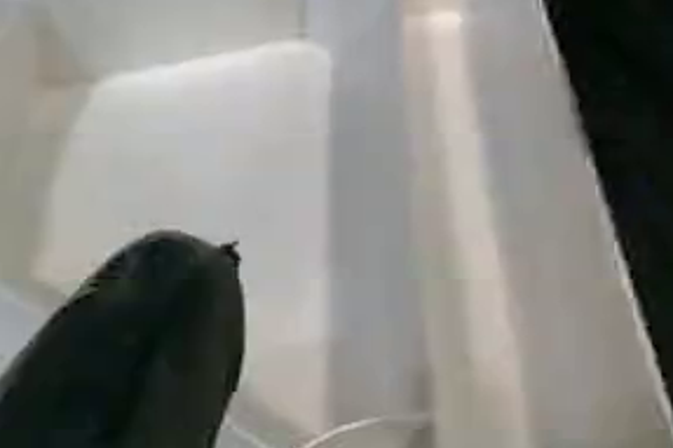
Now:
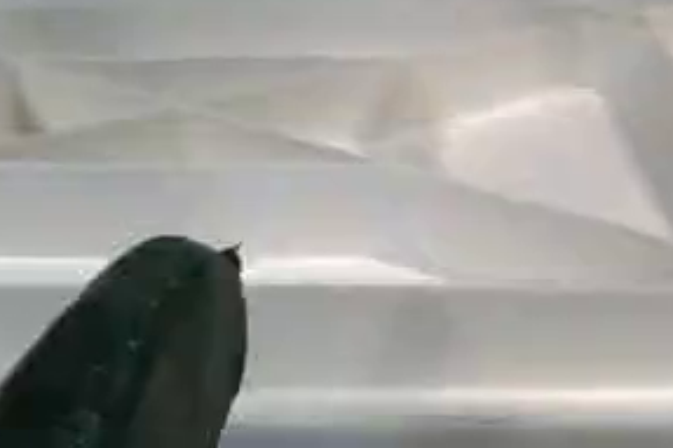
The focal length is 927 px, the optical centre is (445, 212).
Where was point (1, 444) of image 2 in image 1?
on the gripper
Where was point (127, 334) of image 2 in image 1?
on the gripper
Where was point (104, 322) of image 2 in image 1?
on the gripper
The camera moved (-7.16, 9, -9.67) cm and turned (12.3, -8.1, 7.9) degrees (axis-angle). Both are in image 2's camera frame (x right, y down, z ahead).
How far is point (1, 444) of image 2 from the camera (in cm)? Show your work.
Match in image 1: it moves with the camera, so can't triangulate
Depth ≈ 6.8 cm
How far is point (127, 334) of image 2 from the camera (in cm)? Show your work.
Match in image 1: it moves with the camera, so can't triangulate
Depth ≈ 8.0 cm
